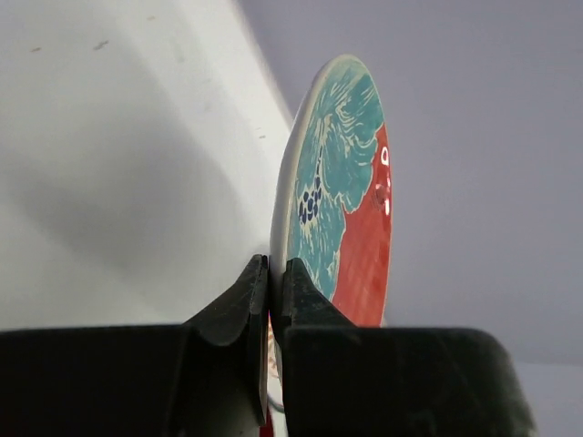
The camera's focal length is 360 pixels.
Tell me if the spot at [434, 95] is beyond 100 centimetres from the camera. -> No
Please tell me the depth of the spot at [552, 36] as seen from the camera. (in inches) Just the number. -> 15.5
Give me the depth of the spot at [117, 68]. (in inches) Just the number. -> 10.5
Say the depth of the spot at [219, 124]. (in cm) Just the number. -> 37.7
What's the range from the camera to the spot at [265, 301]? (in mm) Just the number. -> 108
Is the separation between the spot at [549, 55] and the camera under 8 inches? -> No
